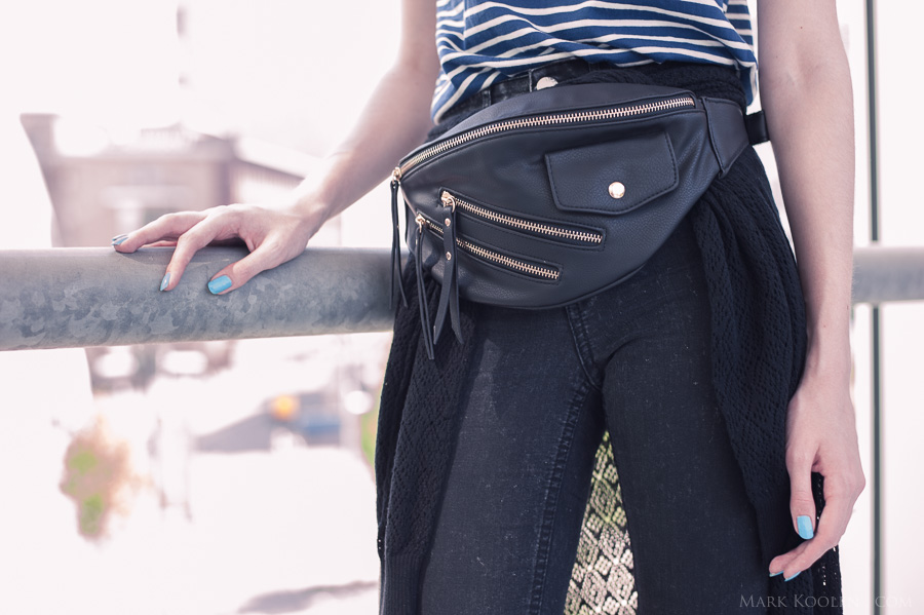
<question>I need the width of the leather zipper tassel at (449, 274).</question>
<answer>1.3 cm</answer>
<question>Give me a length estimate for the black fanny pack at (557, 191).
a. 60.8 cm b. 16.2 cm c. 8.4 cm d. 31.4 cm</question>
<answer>d.</answer>
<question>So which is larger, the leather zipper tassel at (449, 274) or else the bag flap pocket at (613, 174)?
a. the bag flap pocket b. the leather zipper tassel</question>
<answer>b.</answer>
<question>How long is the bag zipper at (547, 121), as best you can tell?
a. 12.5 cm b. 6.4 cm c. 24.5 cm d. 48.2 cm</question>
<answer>c.</answer>
